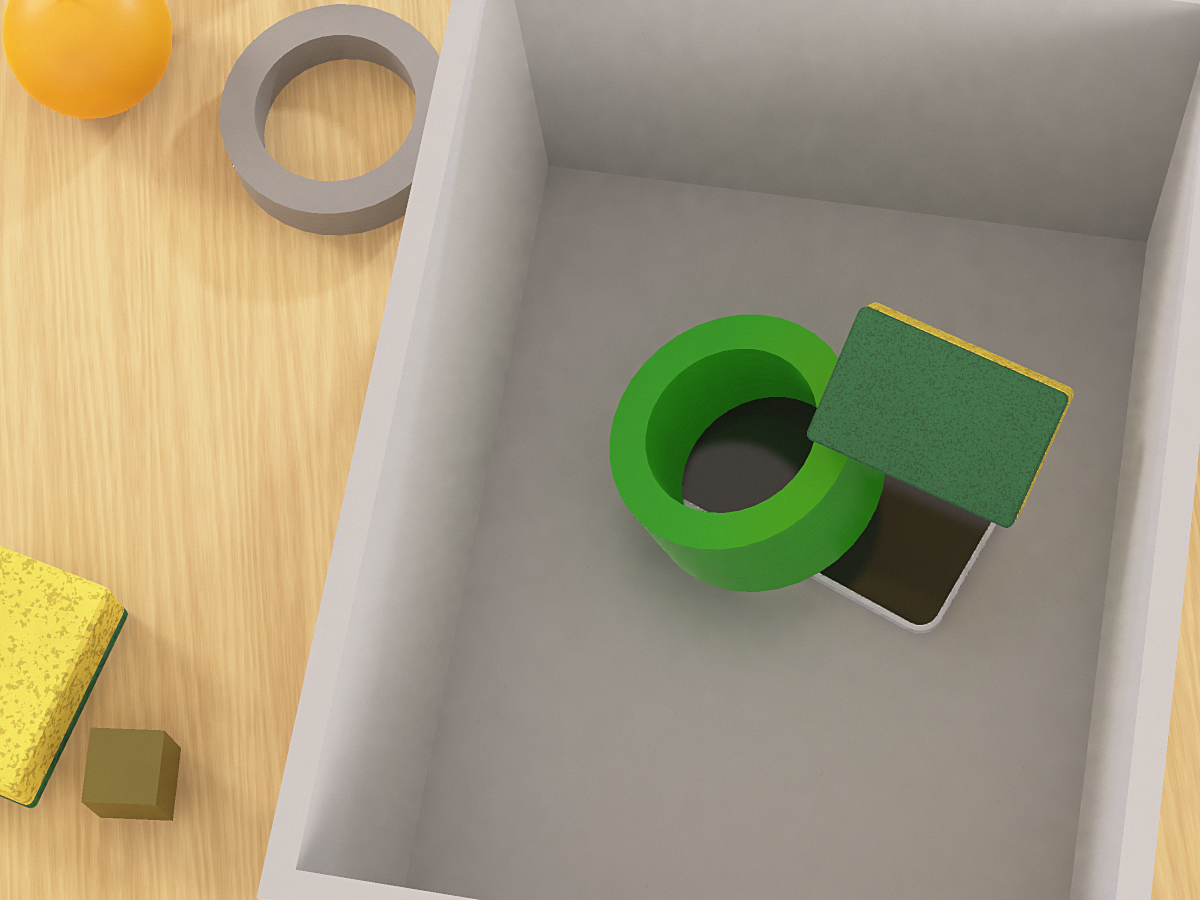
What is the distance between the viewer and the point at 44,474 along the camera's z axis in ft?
3.979

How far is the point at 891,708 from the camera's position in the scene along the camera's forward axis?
114.4cm

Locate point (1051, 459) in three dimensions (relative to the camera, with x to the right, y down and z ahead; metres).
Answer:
(0.200, 0.004, 1.177)

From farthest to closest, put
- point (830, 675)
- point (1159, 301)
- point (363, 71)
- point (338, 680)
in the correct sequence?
point (363, 71), point (830, 675), point (1159, 301), point (338, 680)

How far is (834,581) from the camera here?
3.796 feet

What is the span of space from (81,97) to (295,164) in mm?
104

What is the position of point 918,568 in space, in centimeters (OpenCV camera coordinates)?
(13.8, 5.1, 115.6)

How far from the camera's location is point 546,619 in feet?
3.835

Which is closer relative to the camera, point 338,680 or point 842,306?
point 338,680

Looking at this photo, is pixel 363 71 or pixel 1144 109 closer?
pixel 1144 109

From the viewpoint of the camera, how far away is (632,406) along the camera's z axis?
1.140 meters

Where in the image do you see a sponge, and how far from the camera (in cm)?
(939, 413), 105.6 cm

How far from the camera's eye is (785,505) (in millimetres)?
1094

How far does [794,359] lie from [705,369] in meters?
0.044

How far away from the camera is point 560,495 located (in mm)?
1188

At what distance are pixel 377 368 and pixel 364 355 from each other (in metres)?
0.243

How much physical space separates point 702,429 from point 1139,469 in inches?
8.12

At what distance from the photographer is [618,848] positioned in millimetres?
1132
